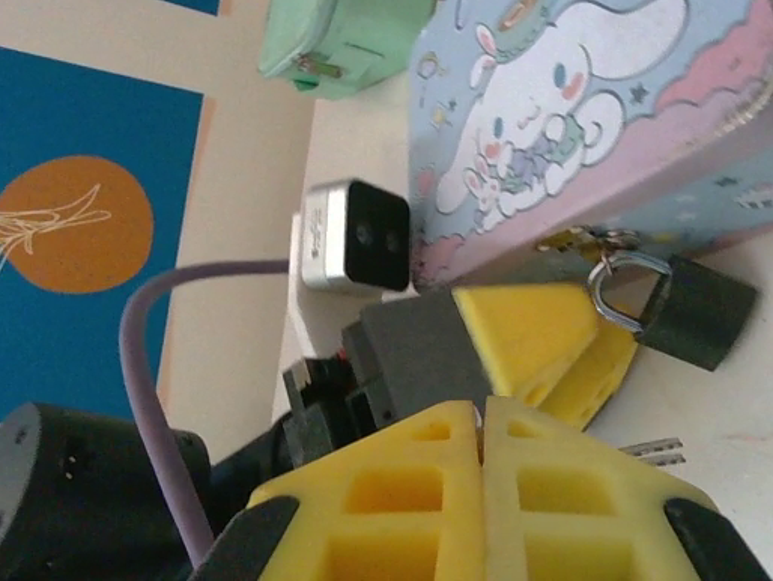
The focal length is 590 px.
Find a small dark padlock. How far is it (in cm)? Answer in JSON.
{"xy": [697, 310], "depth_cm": 18.7}
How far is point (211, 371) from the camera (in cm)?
74.3
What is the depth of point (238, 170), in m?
0.777
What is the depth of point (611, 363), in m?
0.207
